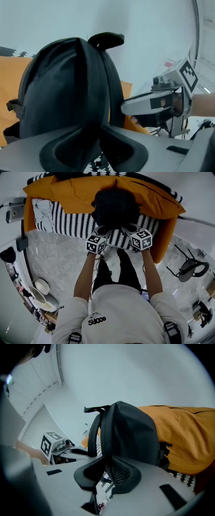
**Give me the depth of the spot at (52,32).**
31.1 cm

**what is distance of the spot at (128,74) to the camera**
79.7 cm

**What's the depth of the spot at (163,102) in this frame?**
13.5 cm

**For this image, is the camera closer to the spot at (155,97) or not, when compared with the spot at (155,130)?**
yep

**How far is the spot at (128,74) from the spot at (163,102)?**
68.8 cm

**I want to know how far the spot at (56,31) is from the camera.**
31.9 cm

